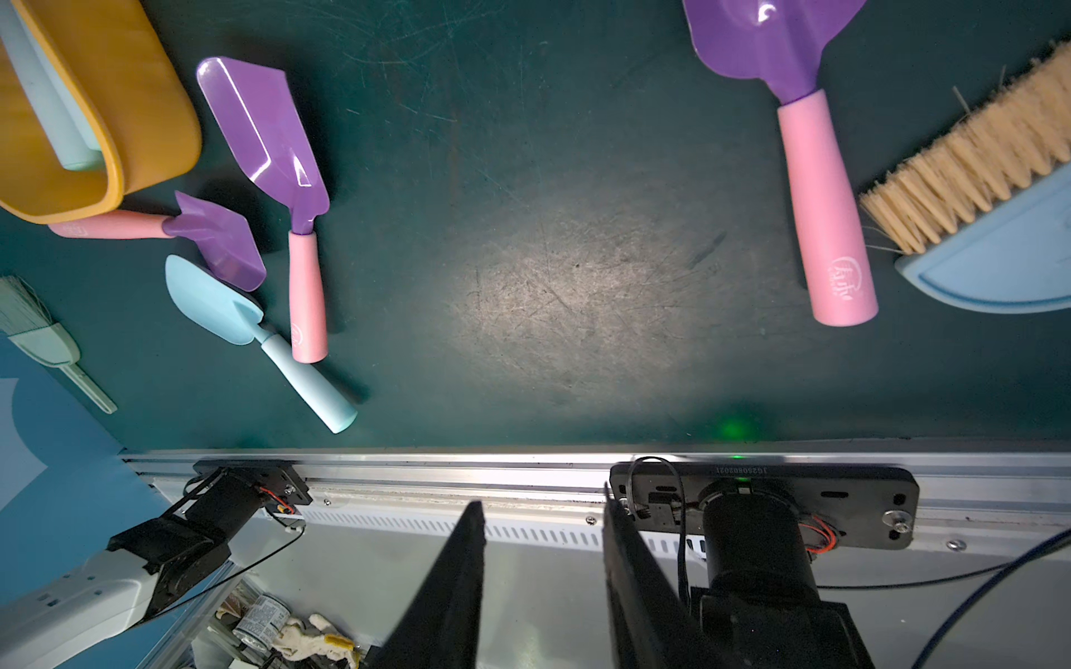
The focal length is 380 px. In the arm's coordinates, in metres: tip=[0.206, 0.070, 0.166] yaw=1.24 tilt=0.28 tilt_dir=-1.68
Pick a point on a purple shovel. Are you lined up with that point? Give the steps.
Purple shovel: pixel (811, 173)
Going straight down, the gripper lands at: (609, 268)
Gap right in the picture ~ 0.084 m
Gap up in the picture ~ 0.060 m
Picture right, in the arm's axes = (cos(yaw), sin(yaw)) = (cos(1.24), sin(1.24)) = (0.325, 0.946)
Picture up, in the arm's axes = (-sin(yaw), cos(yaw)) = (-0.946, 0.325)
Move = gap right * picture right + gap up * picture up = 0.084 * (0.325, 0.946) + 0.060 * (-0.946, 0.325) = (-0.029, 0.099) m
Goal = tip + move = (0.206, 0.070) + (-0.029, 0.099) = (0.177, 0.169) m
Distance to move = sqrt((-0.029)**2 + 0.099**2) = 0.103 m
Lined up (within 0.02 m)? 0.103 >= 0.02, so no
